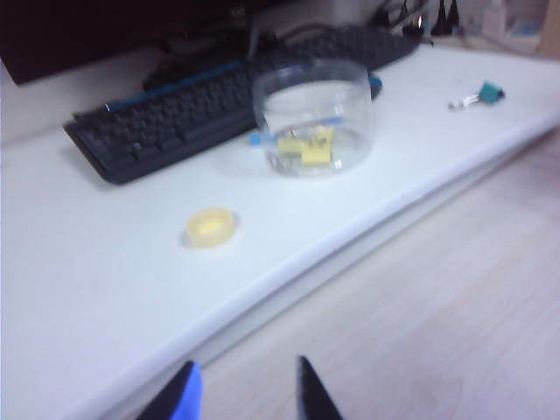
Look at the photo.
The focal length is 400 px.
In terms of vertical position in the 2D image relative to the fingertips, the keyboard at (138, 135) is further up.
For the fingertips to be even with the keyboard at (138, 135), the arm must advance 32.5 centimetres.
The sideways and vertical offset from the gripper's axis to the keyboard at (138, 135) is 14.5 centimetres to the left and 4.9 centimetres down.
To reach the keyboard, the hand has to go left.
